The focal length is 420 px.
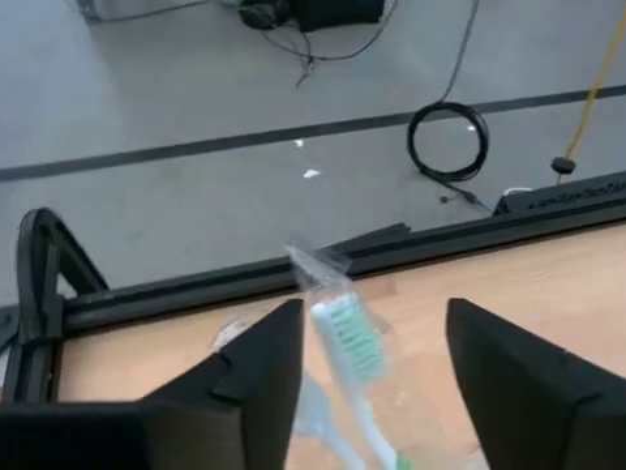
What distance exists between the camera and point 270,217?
4.699ft

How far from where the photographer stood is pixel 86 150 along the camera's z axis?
5.349 feet

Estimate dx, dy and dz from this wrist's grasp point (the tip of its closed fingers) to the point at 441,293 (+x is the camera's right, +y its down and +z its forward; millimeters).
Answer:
(76, 21, 187)

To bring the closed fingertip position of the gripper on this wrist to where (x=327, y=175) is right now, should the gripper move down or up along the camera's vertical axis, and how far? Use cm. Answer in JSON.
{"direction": "up", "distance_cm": 23.6}

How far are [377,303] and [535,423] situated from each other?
0.23 meters

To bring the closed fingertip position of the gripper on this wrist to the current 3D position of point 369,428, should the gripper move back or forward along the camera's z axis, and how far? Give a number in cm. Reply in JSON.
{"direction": "forward", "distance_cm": 12.7}

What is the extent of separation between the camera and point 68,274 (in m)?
0.31

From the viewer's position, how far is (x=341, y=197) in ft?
4.86

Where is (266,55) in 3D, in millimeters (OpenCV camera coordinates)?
(-216, -853, 2027)

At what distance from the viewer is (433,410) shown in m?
0.25

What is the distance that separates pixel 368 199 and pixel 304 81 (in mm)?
736

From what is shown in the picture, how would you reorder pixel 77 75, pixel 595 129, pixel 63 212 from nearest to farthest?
pixel 63 212 < pixel 595 129 < pixel 77 75

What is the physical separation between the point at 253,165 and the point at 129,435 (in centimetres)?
158.2

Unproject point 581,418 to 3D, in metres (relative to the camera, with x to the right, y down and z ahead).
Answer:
(0.036, 0.024, 0.054)

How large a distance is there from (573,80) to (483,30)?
0.55 m

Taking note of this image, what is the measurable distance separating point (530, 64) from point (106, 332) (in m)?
2.27

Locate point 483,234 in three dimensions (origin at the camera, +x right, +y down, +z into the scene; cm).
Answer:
(12.6, 0.0, 30.6)

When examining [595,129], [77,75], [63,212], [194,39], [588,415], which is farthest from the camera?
[194,39]

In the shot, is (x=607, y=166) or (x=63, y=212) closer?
(x=63, y=212)

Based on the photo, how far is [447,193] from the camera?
1.49m

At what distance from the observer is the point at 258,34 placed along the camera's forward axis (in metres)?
2.14

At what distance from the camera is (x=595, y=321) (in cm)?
28.1

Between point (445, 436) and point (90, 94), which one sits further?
point (90, 94)

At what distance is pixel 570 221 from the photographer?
0.32 meters

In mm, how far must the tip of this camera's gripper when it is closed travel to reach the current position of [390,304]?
187

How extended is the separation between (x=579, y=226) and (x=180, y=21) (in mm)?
2357
